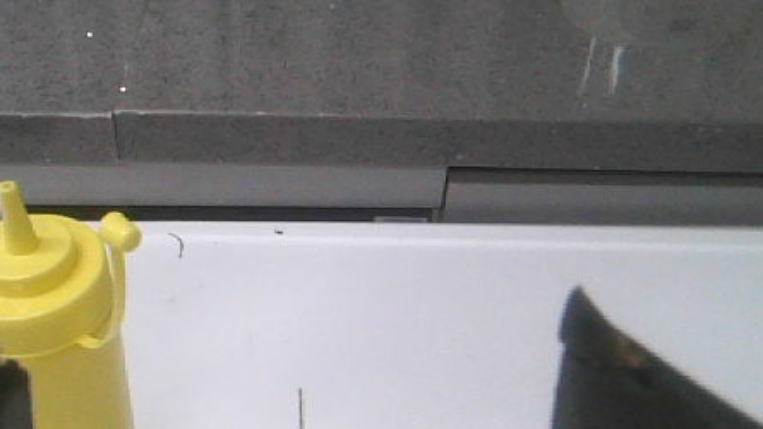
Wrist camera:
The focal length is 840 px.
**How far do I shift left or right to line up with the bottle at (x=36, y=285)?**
89 mm to the left

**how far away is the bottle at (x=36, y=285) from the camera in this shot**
307 mm

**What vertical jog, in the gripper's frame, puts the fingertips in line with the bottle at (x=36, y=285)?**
80 mm down

